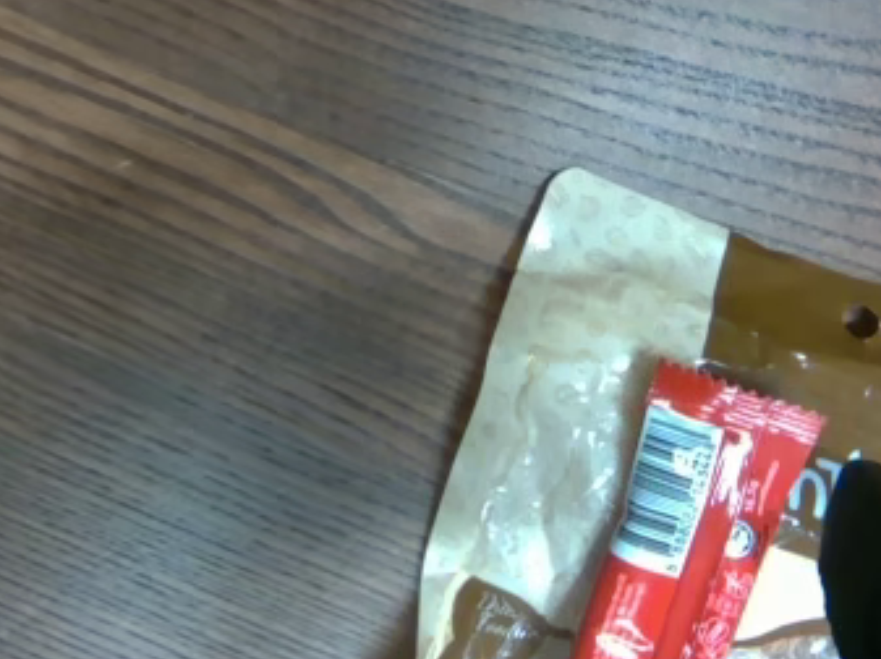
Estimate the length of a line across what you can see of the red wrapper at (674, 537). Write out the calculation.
Physical size ≈ 2.8 cm
Edge pixels: (623, 519), (756, 567)
Size in pixels = √((756 − 623)² + (567 − 519)²) = 141 px
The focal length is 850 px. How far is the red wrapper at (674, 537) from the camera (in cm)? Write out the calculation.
Distance from the camera = focal length × physical size / size in pixels = 850 × 2.8 / 141 = 16.9 cm
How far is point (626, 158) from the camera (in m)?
0.197
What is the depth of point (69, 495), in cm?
21.5
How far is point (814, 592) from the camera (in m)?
0.088
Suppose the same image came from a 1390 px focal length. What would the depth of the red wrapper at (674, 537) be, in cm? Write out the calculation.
Distance from the camera = focal length × physical size / size in pixels = 1390 × 2.8 / 141 = 27.6 cm
